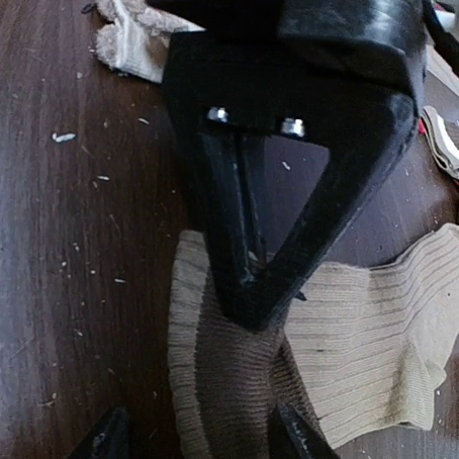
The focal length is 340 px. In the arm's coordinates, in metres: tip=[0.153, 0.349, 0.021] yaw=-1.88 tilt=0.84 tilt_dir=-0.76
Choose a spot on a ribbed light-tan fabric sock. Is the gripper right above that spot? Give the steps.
Ribbed light-tan fabric sock: pixel (370, 336)
Spot straight below the gripper: (185, 419)
Error right in the picture: about 0.095 m
Error up in the picture: about 0.024 m
Picture right, in the arm's axes = (cos(yaw), sin(yaw)) = (cos(-1.88), sin(-1.88)) = (-0.304, -0.953)
Picture up, in the arm's axes = (-sin(yaw), cos(yaw)) = (0.953, -0.304)
Move = error right * picture right + error up * picture up = 0.095 * (-0.304, -0.953) + 0.024 * (0.953, -0.304) = (-0.006, -0.098) m
New position = tip + move = (0.153, 0.349) + (-0.006, -0.098) = (0.147, 0.251) m
Distance to move = sqrt((-0.006)^2 + (-0.098)^2) = 0.098 m
Lined up (within 0.02 m)? 0.098 >= 0.02, so no
